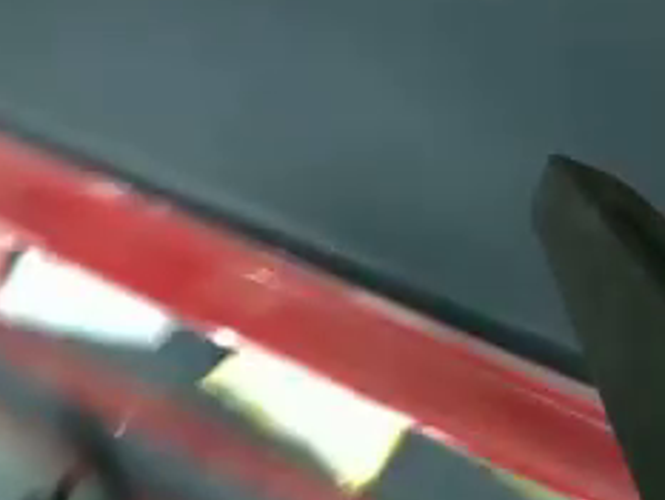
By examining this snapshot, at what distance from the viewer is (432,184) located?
0.939 ft

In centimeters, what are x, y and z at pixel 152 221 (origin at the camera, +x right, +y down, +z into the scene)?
(-5.7, -0.9, 29.0)

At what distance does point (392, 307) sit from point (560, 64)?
0.091m

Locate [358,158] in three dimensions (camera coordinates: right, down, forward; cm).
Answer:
(0.6, -2.8, 28.9)

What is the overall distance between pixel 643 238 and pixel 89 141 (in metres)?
0.210

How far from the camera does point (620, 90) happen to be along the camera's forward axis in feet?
0.979

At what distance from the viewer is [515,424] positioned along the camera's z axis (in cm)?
28.3

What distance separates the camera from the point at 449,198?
285 mm

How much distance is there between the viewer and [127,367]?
69.5 cm

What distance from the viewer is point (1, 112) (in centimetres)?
29.5

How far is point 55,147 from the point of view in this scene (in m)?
0.292

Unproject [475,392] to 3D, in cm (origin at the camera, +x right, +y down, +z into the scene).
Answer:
(3.8, 4.0, 28.2)

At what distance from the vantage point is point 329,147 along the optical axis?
0.955 feet

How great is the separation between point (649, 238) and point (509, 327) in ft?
0.518

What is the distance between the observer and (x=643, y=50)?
0.304m

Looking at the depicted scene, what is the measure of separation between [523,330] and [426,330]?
0.99 inches

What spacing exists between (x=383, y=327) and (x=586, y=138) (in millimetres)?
80

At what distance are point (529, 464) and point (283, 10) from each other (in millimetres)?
158
